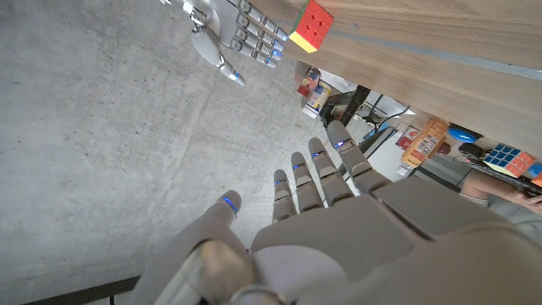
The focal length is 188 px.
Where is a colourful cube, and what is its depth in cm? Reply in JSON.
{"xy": [311, 24], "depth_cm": 34.0}
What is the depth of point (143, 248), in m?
1.094
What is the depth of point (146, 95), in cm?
72.5
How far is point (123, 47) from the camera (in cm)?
62.5
